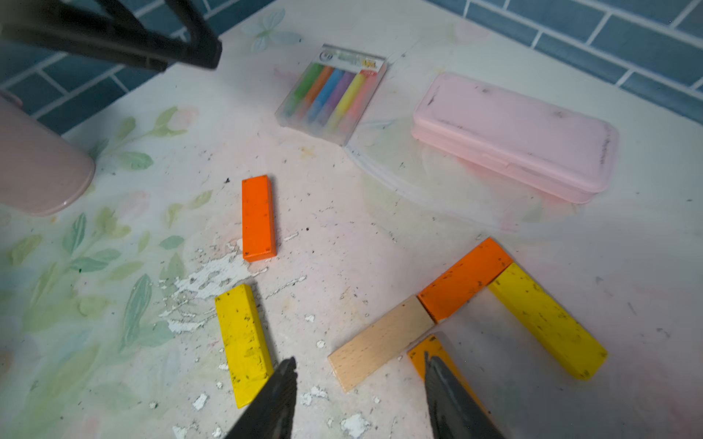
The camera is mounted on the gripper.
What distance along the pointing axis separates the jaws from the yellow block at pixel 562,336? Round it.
8 cm
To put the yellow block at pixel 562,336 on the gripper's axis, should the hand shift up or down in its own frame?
down
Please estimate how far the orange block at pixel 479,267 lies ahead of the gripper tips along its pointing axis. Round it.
12 cm
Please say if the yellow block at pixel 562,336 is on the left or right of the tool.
right
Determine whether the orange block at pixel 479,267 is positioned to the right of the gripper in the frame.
yep
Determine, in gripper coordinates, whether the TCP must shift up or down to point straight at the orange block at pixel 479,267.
down
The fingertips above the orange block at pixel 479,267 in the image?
nope
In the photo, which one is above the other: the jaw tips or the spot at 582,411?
the jaw tips
